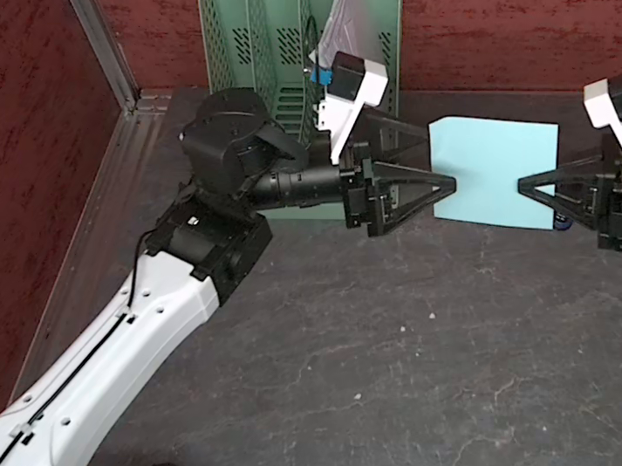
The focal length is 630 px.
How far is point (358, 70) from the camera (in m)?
0.529
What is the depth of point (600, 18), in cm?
113.5
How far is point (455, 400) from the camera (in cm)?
86.8
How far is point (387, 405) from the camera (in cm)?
86.3
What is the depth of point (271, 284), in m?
0.973
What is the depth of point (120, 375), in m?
0.450
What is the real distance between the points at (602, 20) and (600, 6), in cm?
3.8
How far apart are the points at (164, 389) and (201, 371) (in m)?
0.053
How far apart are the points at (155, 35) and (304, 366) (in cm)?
66.9
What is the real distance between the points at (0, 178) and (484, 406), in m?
0.737
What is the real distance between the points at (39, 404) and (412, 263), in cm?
63.1
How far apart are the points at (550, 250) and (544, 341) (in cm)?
15.7
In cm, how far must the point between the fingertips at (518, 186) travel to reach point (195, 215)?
29.2
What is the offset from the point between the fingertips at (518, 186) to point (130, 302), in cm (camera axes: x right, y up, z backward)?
-31.6, -8.2, 11.4
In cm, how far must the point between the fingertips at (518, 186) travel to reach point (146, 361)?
34.8
